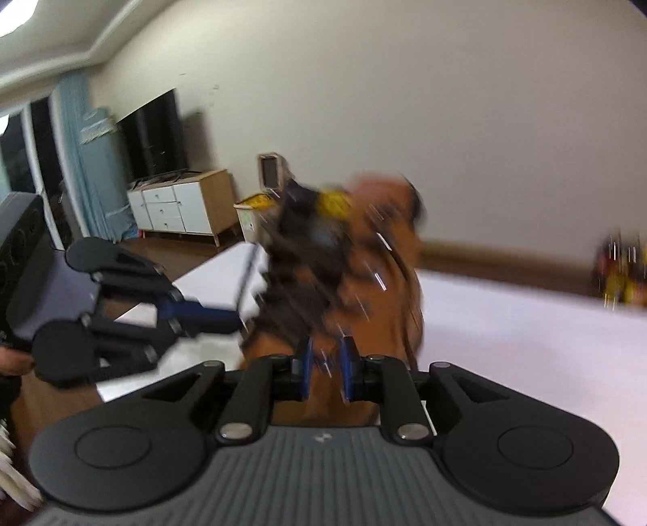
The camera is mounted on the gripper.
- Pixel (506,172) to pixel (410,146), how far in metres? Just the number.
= 0.60
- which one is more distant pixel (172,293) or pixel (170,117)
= pixel (170,117)
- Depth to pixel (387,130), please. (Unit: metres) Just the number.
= 1.64
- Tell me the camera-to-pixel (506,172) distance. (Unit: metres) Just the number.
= 1.43
